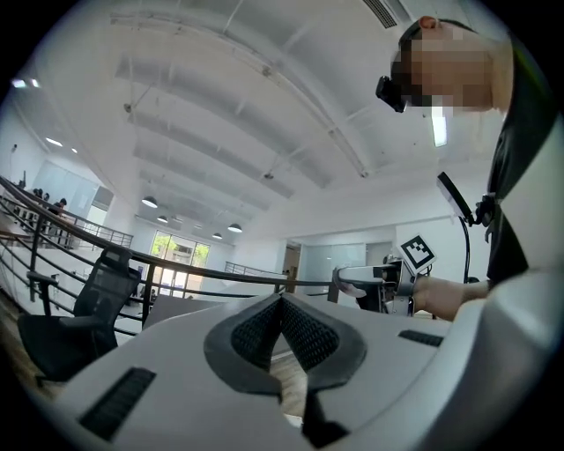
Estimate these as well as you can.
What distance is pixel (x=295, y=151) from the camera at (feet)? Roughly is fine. 8
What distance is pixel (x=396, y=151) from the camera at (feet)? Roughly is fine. 7
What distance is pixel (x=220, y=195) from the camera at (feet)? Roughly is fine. 17
